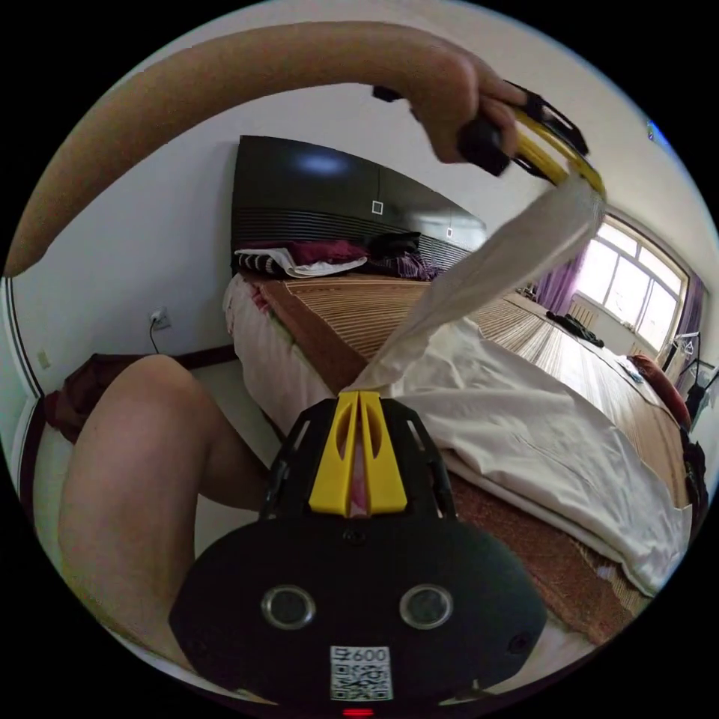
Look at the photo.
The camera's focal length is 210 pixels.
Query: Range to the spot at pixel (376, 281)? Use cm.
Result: 81.5 cm.
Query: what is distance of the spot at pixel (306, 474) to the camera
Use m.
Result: Depth: 0.068 m.
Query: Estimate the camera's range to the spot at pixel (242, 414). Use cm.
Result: 106.3 cm.
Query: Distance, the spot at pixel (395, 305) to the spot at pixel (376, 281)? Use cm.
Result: Around 27.0 cm, point to point.
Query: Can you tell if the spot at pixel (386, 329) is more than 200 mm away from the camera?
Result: yes
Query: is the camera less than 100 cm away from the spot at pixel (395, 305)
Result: yes
